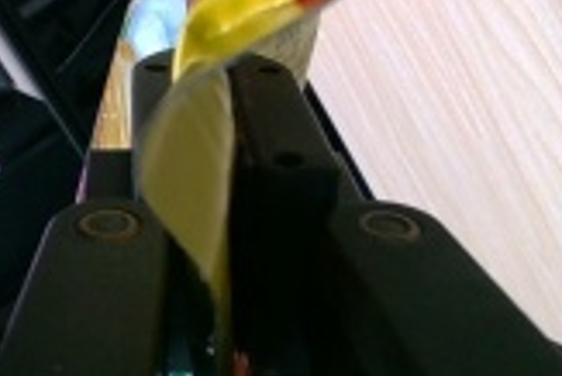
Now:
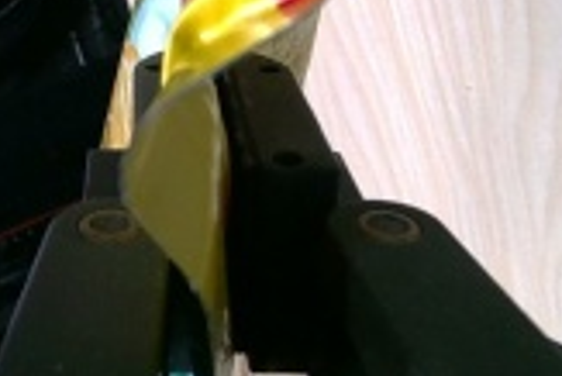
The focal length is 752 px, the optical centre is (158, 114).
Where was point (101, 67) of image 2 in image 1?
hidden
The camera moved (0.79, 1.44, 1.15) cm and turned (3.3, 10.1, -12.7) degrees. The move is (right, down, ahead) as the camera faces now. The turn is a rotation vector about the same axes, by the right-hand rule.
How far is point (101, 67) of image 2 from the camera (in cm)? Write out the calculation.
Match in image 1: hidden, so can't triangulate
Depth by eye ≈ 209.9 cm
